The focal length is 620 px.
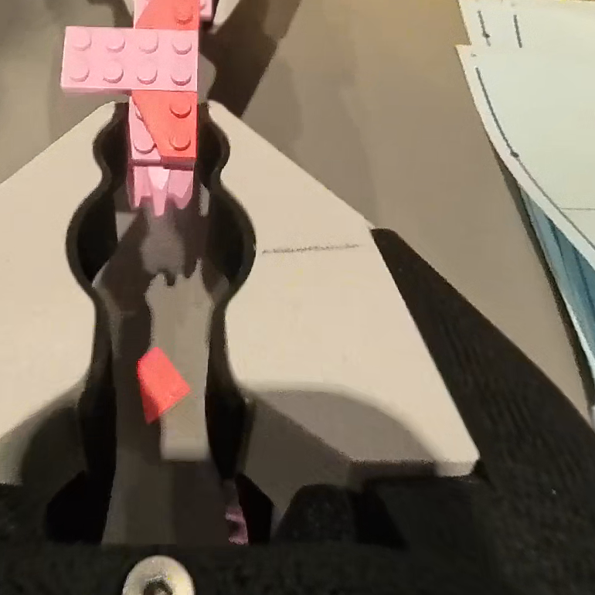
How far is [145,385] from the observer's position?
18.2 cm

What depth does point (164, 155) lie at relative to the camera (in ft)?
0.439

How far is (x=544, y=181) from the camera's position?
9.63 inches

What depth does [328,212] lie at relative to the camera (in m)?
0.101

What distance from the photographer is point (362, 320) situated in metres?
0.086

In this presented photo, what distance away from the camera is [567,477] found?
0.075 m
